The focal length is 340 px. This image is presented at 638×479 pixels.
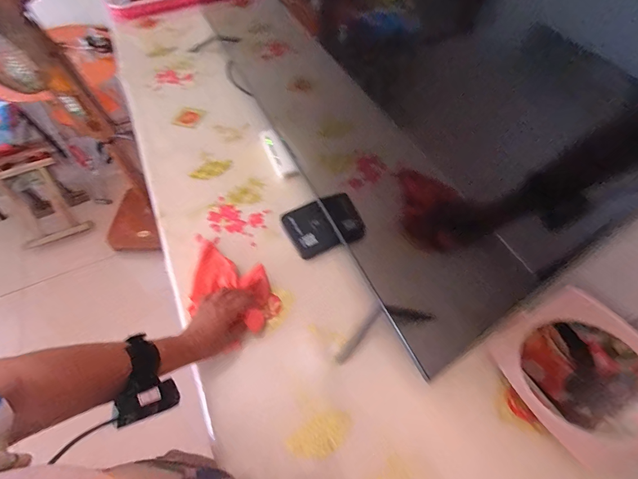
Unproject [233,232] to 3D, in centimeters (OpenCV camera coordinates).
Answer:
(-17.0, -1.4, 67.5)

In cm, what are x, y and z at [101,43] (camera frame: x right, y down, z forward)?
(-91.1, -82.0, 141.9)

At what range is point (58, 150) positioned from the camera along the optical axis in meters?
1.81

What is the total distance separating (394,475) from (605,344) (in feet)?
1.85

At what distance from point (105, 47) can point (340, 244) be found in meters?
1.49

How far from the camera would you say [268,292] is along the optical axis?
579mm

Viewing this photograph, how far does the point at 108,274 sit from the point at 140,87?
3.177 ft

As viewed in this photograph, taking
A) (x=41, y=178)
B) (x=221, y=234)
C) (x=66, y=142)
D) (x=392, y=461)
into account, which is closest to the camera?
(x=392, y=461)

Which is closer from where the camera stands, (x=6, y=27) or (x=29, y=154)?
(x=6, y=27)

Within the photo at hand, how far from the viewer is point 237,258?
63.5cm

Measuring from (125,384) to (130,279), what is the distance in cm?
136.2

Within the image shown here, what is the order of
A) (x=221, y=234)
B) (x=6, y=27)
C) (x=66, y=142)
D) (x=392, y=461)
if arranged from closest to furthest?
1. (x=392, y=461)
2. (x=221, y=234)
3. (x=6, y=27)
4. (x=66, y=142)

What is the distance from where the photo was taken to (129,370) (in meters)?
0.41

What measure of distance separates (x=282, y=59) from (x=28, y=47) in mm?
670

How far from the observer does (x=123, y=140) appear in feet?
5.70

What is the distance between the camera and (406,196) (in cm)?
72.3

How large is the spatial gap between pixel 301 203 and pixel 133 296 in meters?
1.31

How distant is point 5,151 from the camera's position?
4.701ft

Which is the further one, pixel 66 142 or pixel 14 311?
pixel 66 142

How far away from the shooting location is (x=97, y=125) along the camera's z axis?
1230mm

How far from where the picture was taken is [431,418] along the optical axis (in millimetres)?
660

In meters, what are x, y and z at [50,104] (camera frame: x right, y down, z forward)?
(-1.182, -0.595, 1.494)

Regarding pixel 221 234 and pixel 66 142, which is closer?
pixel 221 234
